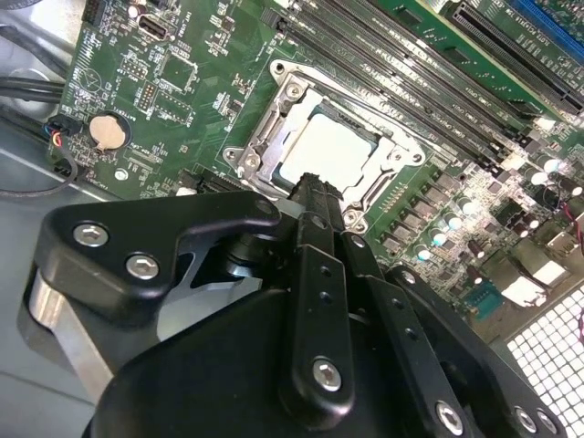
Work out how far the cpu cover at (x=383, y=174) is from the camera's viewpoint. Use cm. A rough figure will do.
21 centimeters
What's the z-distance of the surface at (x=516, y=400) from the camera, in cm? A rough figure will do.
8 centimeters
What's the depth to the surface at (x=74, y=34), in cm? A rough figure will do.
20 centimeters
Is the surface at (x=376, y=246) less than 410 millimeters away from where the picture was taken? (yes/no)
yes
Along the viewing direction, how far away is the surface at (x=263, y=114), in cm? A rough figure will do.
20 centimeters
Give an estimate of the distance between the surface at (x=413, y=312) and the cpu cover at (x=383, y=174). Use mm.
134 millimeters
